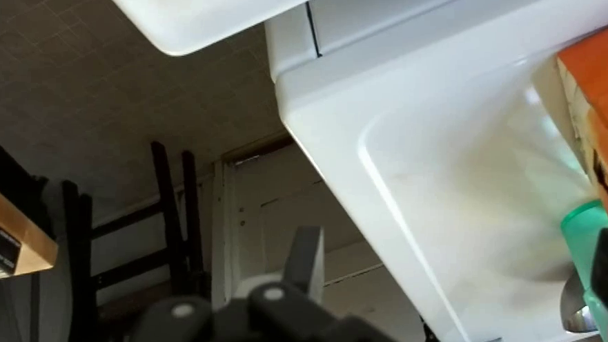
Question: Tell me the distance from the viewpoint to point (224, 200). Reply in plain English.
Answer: In camera coordinates, point (224, 200) has a depth of 160.2 centimeters.

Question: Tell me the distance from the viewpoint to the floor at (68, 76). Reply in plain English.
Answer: In camera coordinates, the floor at (68, 76) has a depth of 141.7 centimeters.

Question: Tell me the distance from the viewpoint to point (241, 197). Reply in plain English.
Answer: In camera coordinates, point (241, 197) has a depth of 162.7 centimeters.

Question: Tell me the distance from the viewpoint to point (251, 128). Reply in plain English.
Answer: In camera coordinates, point (251, 128) has a depth of 164.2 centimeters.

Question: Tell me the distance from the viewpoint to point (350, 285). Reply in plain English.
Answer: In camera coordinates, point (350, 285) has a depth of 136.8 centimeters.

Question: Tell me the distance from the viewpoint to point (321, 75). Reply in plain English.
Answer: In camera coordinates, point (321, 75) has a depth of 33.4 centimeters.

